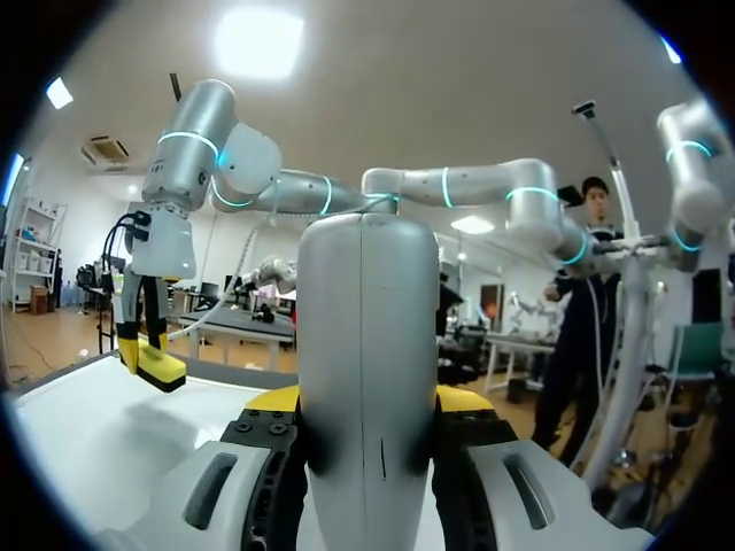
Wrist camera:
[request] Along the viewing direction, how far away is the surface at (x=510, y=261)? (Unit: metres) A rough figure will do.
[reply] 4.36 meters
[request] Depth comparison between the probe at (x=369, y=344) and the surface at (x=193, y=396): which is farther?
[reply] the surface at (x=193, y=396)
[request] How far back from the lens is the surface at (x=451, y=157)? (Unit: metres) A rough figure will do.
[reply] 2.33 meters
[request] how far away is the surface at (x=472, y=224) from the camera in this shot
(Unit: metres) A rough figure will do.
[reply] 3.90 meters
